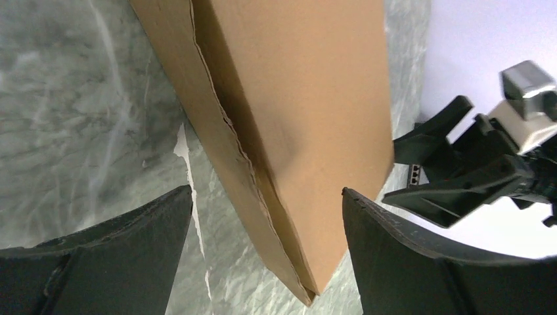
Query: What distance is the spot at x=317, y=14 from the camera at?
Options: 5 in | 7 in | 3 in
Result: 7 in
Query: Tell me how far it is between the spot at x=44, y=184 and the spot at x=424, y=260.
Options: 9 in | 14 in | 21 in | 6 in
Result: 6 in
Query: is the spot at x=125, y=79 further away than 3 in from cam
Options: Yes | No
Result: Yes
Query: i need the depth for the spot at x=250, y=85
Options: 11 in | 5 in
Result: 5 in
